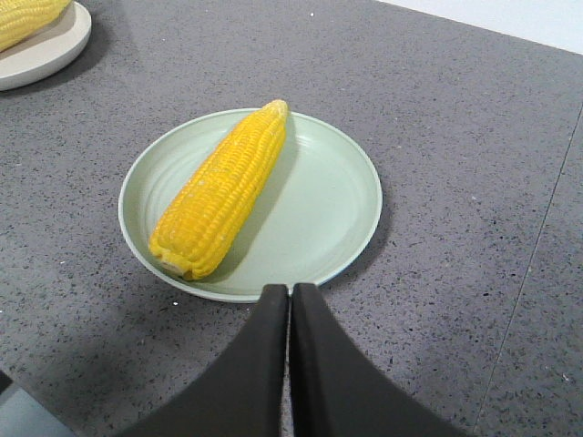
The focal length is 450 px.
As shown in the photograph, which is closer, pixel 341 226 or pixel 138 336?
pixel 138 336

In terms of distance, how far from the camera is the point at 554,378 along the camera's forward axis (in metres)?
0.257

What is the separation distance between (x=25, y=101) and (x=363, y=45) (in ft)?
1.130

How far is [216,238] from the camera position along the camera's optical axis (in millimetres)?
288

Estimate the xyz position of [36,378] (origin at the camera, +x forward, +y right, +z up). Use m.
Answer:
(0.255, -0.144, -0.097)

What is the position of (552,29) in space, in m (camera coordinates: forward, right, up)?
(0.524, 0.298, 0.203)

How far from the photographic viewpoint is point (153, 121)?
1.339ft

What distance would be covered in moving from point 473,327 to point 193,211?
187 mm

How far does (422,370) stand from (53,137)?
0.346 m

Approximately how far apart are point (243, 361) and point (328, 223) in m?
0.242

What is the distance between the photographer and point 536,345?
0.270 metres

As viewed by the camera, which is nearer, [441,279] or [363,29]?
[441,279]

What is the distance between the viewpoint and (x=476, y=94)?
1.441 ft

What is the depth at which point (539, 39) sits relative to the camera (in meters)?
0.538

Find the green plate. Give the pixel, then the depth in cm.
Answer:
(329,201), 33.5 cm

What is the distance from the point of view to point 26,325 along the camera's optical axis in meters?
0.276

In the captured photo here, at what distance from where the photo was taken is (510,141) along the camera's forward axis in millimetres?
393

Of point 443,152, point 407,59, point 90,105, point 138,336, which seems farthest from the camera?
point 407,59
